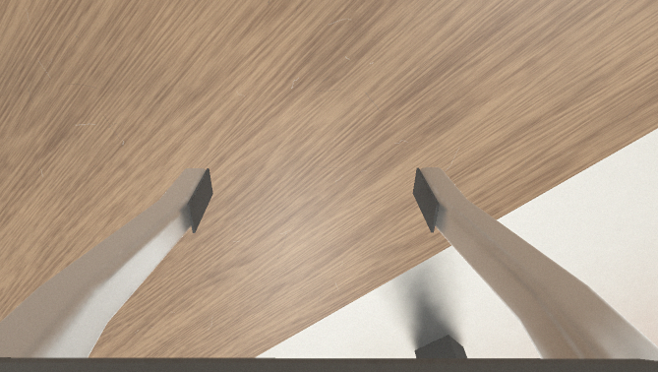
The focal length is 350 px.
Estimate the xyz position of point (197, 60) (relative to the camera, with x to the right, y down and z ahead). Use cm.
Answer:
(-10.4, -9.8, 26.3)

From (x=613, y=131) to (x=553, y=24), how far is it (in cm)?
12.0

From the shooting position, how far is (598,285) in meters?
1.800

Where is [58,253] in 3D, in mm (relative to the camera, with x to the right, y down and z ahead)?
(-300, 74, 376)

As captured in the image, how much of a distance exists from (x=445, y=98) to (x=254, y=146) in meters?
0.167

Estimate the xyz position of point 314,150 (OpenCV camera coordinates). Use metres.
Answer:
(-0.014, -0.033, 0.313)

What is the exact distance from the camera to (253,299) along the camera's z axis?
1.407 feet

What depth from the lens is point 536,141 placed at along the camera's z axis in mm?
317

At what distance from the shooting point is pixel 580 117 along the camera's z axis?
1.002 ft

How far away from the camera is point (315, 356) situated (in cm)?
209.8

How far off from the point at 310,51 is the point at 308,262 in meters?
0.229

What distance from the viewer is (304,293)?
42.5cm

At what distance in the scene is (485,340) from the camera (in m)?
2.038

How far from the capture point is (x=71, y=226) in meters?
0.355

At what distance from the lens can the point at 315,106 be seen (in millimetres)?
290

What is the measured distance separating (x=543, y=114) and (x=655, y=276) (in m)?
2.050
